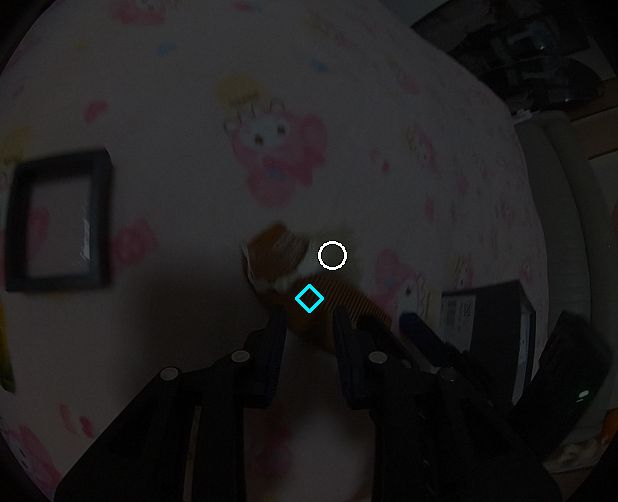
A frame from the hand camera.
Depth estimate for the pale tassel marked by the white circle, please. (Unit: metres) 0.152 m.
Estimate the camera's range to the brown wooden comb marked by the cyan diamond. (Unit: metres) 0.134 m.
